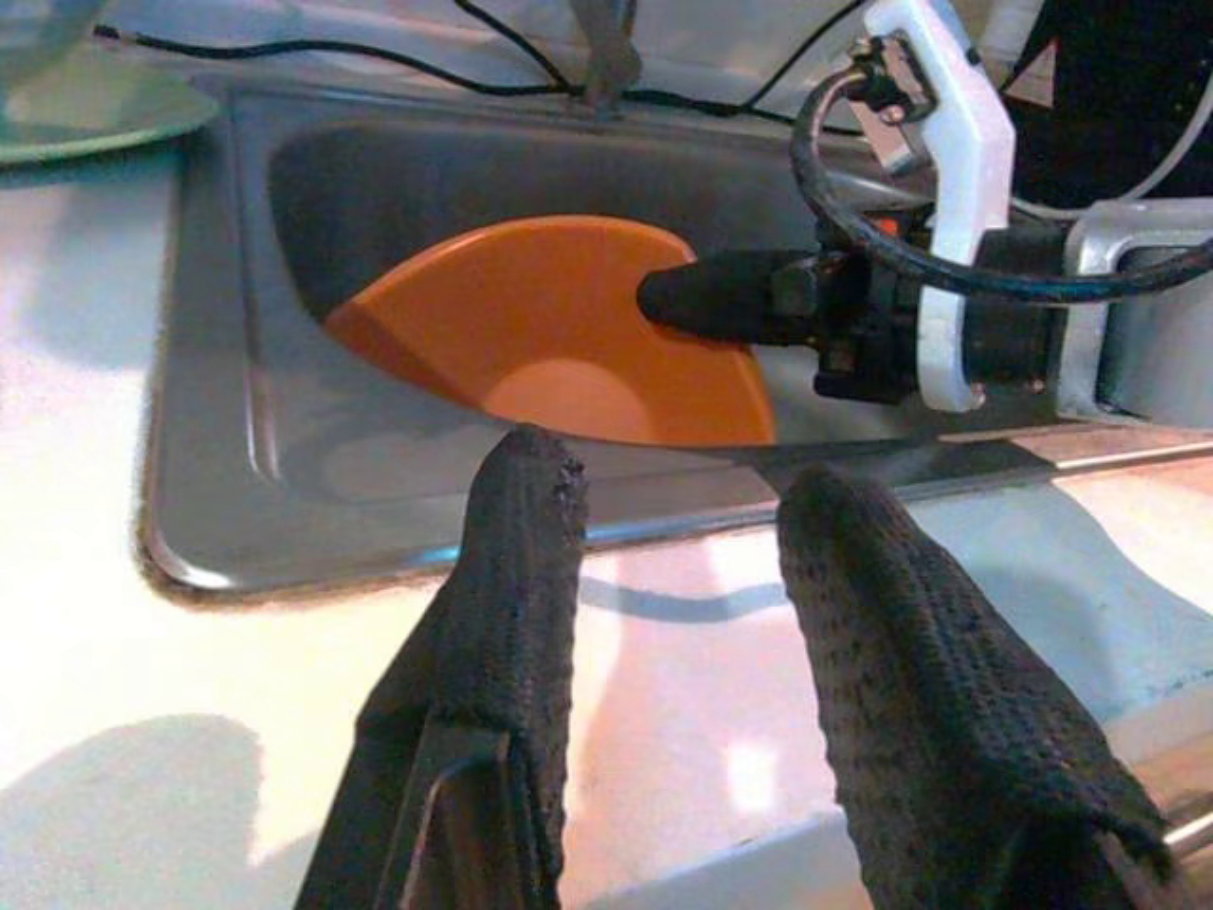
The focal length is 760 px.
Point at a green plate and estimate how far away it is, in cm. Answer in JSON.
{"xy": [78, 109], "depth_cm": 30.2}
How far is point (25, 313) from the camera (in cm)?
19.6
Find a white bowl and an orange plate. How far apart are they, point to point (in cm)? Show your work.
White bowl: at (40, 29), depth ~ 26.6 cm
Orange plate: at (516, 321), depth ~ 30.0 cm
Gap across the image ~ 19.3 cm
Depth gap = 30.0 - 26.6 = 3.4 cm
Total distance = sqrt(gap across the image**2 + depth gap**2) = sqrt(19.3**2 + 3.4**2) = 19.6 cm
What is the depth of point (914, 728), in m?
0.064
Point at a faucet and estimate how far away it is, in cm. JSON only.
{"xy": [616, 71], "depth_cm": 48.9}
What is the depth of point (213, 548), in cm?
13.9
